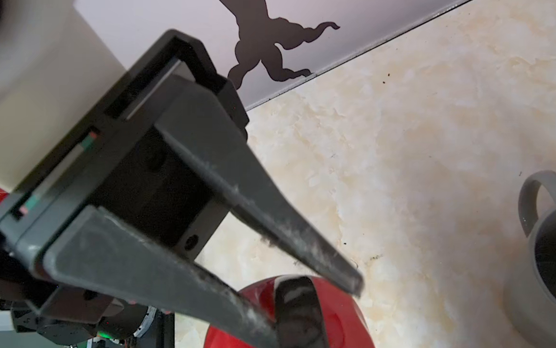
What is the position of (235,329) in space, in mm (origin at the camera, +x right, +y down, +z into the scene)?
(-11, 40, 88)

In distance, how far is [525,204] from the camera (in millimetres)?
251

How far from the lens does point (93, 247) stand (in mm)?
92

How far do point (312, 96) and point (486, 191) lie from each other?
0.268 meters

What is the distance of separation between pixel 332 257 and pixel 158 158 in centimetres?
6.7

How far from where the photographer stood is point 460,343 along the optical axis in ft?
0.858

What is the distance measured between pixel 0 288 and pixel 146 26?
45.8 cm

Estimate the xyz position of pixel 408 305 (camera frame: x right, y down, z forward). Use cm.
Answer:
(12.6, 11.9, 29.4)

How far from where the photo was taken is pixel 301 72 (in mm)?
581

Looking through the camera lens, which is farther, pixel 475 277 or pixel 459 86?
pixel 459 86

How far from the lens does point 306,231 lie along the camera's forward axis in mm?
98

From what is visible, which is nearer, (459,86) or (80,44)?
(80,44)

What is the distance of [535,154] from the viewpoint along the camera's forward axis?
0.312 m

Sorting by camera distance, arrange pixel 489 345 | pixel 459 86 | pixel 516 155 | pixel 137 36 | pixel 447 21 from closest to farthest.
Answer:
pixel 489 345 < pixel 516 155 < pixel 459 86 < pixel 447 21 < pixel 137 36

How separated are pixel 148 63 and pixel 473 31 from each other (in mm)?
458

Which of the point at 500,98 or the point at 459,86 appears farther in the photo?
the point at 459,86

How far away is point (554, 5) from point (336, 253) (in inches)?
19.63

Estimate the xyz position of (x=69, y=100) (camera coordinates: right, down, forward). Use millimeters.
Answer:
(-63, -20, 105)

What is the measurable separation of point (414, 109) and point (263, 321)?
14.90 inches

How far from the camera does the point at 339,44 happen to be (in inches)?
21.73

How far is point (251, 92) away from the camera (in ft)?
1.949

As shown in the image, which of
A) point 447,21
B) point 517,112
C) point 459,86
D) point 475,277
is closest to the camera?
point 475,277

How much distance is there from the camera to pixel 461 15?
443 mm
